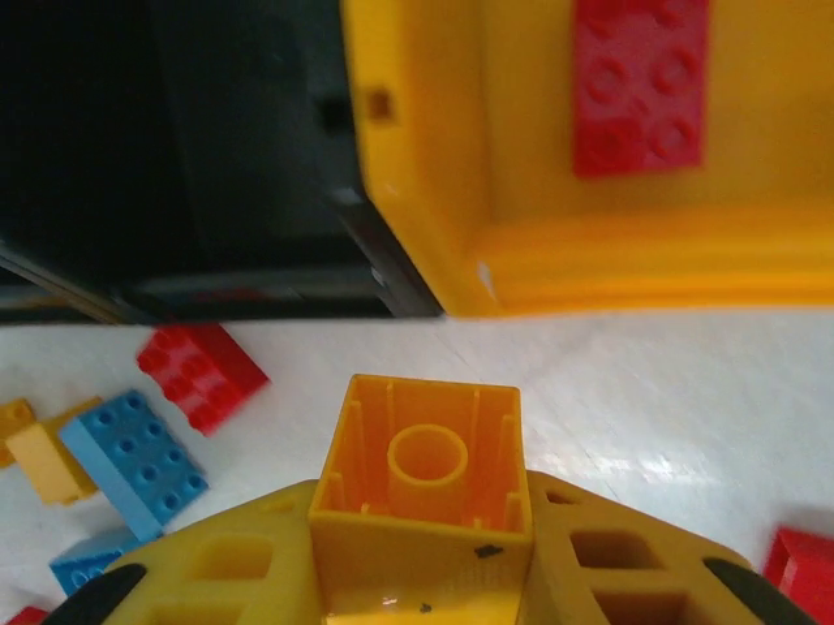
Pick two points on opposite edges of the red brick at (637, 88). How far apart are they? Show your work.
Actual size ≈ 3.2 cm
Edge pixels: (575, 87), (705, 90)
Size in the image = sqrt((705 - 575)^2 + (90 - 87)^2) = 130 px
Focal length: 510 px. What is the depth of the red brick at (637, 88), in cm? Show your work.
Depth = focal length * actual size / size in the image = 510 * 3.2 / 130 = 12.6 cm
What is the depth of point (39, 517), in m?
0.310
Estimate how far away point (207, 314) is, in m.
0.179
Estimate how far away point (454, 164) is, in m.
0.122
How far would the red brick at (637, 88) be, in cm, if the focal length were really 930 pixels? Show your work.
Depth = focal length * actual size / size in the image = 930 * 3.2 / 130 = 22.9 cm
